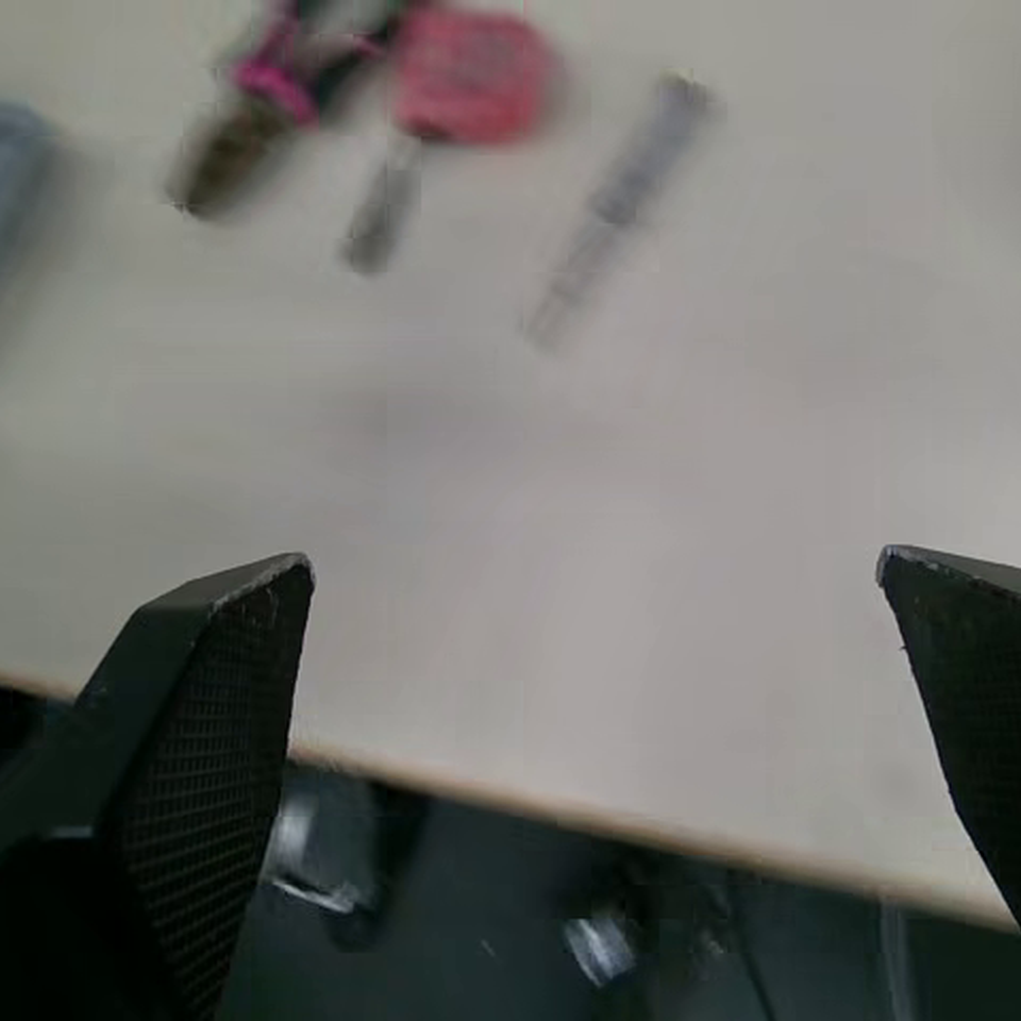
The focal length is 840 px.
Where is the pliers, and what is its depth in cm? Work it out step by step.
Position in the image: (294, 75)
Opposite edges: (249, 54), (315, 120)
Apparent span = sqrt((315 - 249)^2 + (120 - 54)^2) = 93 px
Physical span: about 3.8 cm
Distance = focal length * physical span / apparent span = 840 * 3.8 / 93 = 34.3 cm
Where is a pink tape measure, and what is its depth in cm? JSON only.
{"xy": [473, 69], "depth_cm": 32.6}
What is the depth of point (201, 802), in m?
0.069
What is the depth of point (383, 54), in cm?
34.1
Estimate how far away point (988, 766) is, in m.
0.081
